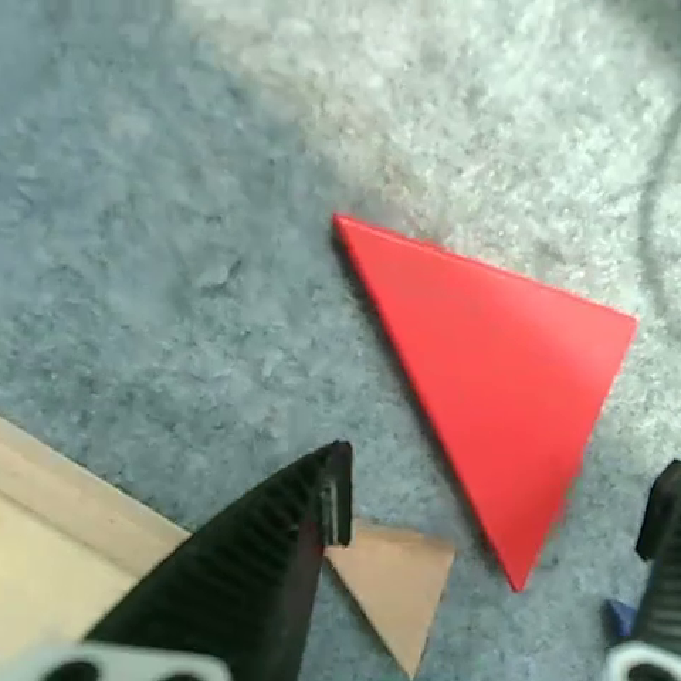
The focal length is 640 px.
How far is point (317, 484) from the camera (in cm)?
11.2
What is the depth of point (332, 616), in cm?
15.9
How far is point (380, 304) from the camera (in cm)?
13.4
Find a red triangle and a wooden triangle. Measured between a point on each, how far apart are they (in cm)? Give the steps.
Red triangle: at (512, 361), depth ≈ 13.9 cm
Wooden triangle: at (393, 568), depth ≈ 14.6 cm
Difference in the image plane ≈ 5.4 cm
Depth difference = 14.6 - 13.9 = 0.7 cm
Total distance = √(difference in the image plane² + depth difference²) = √(5.4² + 0.7²) = 5.4 cm
